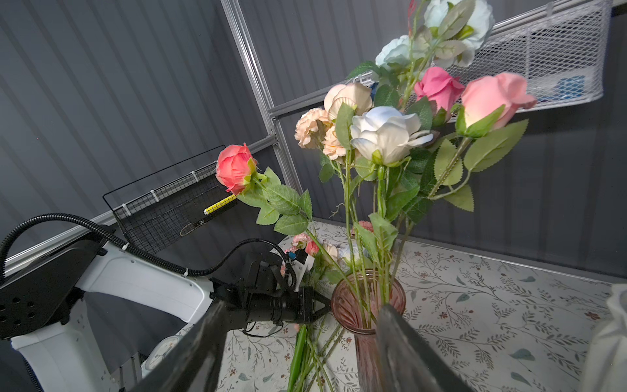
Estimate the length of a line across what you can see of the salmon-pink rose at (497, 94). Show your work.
True size ≈ 4.3 cm
Endpoints: (494, 76), (503, 125)
Size in pixels = √((503 − 494)² + (125 − 76)²) = 50 px
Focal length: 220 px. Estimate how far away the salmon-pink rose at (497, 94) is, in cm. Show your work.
Distance = focal length × true size / size in pixels = 220 × 4.3 / 50 = 18.9 cm
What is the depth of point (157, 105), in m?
0.657
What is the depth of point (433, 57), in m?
0.264
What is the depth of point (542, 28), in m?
0.328
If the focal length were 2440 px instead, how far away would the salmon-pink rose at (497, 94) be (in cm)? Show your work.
Distance = focal length × true size / size in pixels = 2440 × 4.3 / 50 = 209.8 cm
